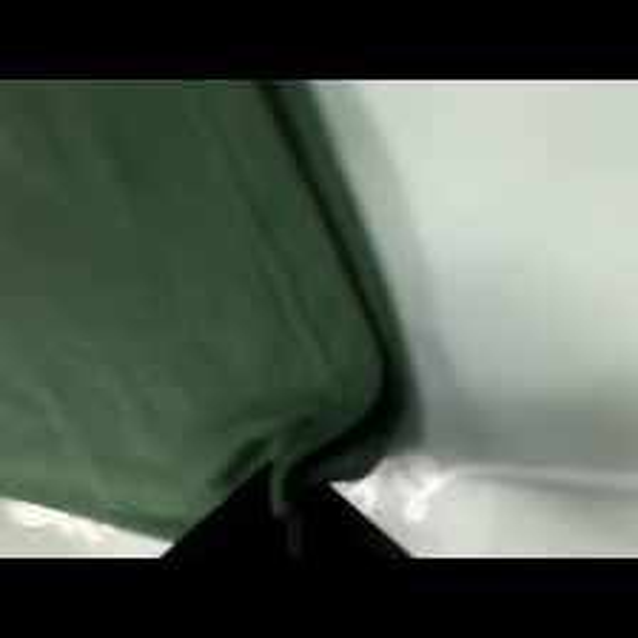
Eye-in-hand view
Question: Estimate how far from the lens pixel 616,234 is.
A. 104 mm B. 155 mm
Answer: A. 104 mm

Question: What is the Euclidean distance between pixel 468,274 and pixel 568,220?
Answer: 21 mm

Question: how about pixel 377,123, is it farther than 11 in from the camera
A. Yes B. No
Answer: B. No

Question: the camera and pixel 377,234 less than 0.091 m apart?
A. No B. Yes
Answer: A. No

